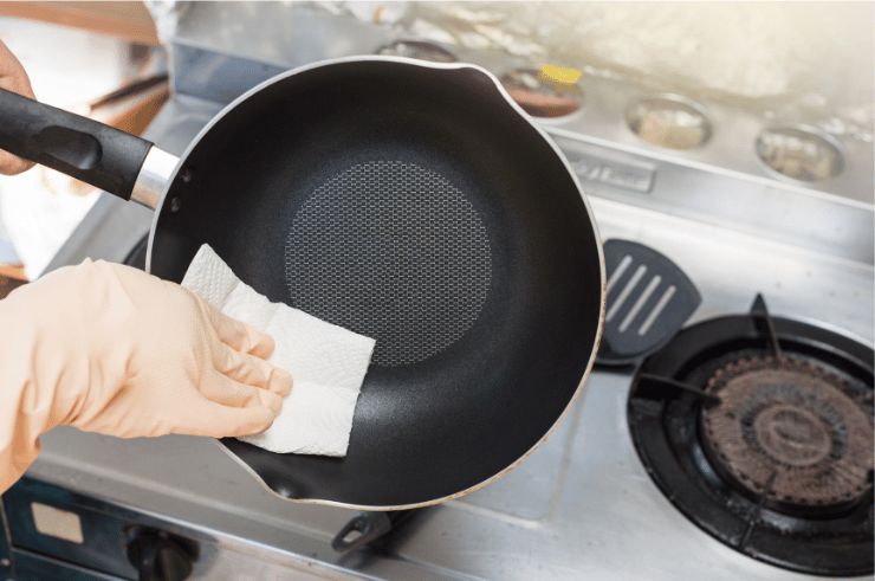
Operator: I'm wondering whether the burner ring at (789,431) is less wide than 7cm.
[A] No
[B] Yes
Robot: A
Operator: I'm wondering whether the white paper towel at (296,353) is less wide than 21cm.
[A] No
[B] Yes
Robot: B
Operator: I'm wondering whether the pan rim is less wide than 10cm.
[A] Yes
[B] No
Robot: B
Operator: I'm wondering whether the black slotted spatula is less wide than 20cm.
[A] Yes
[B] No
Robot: A
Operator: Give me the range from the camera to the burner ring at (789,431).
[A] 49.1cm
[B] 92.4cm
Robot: B
